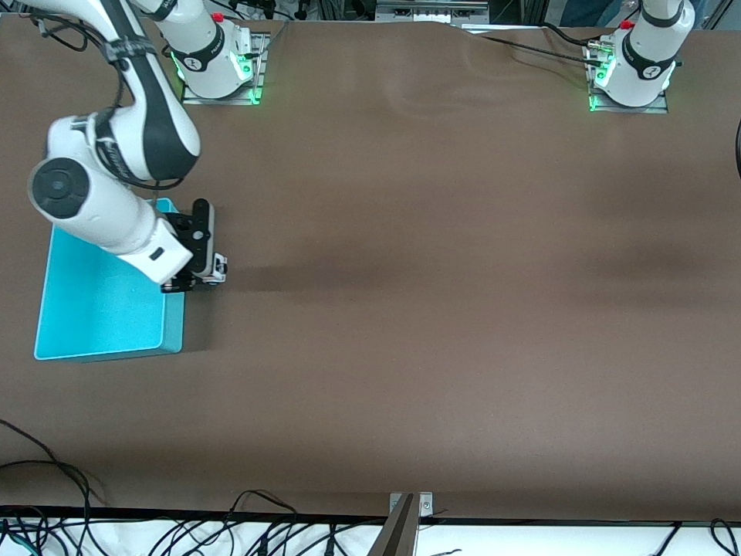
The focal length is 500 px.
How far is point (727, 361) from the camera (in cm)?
104.7
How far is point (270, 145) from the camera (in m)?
1.209
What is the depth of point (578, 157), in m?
1.199
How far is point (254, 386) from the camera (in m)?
1.030
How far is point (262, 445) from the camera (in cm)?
99.3
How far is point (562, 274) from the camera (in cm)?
110.6
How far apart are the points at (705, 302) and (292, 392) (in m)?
0.896
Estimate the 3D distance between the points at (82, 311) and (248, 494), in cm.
53.5
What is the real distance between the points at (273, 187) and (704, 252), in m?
0.991
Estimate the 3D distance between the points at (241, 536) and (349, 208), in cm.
70.4
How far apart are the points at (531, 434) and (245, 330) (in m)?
0.626
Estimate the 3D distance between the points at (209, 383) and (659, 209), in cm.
105.6
